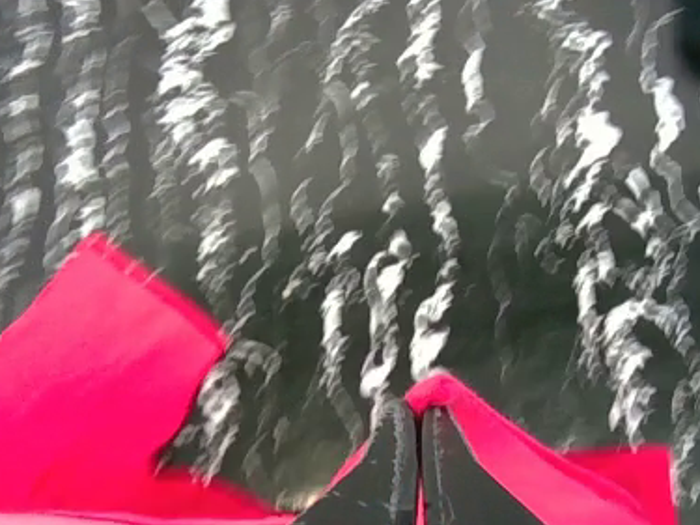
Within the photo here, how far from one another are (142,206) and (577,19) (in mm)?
385

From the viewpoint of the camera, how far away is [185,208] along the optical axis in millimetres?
628

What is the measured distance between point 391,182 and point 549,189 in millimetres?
123

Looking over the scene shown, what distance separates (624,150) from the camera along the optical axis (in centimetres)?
53.0

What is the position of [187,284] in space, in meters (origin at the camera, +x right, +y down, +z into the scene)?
(-0.129, 0.019, 0.606)

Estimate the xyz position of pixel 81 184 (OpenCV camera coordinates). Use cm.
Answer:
(-23.1, -6.6, 66.8)

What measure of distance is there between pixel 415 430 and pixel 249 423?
446mm

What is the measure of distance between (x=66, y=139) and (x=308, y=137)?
230mm

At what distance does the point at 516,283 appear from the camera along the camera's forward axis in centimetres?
52.5

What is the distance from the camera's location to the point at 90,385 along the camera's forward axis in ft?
1.97

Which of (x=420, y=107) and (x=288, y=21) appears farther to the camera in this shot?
(x=288, y=21)

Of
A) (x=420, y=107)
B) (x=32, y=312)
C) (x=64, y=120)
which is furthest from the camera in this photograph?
(x=64, y=120)

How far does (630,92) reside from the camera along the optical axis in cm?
54.1

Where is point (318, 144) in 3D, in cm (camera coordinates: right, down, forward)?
(-2.4, -9.4, 60.8)

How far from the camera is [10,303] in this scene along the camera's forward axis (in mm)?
653

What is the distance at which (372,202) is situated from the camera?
579 millimetres

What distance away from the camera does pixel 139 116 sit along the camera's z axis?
26.39 inches

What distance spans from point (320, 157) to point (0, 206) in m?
0.30

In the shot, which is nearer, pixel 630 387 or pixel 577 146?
pixel 630 387

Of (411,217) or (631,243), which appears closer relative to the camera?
(631,243)

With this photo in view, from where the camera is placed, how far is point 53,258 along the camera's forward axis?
0.65m

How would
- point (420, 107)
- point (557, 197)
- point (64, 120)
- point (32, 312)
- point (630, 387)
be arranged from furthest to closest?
point (64, 120) → point (32, 312) → point (420, 107) → point (557, 197) → point (630, 387)

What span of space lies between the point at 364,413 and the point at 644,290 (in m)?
0.22
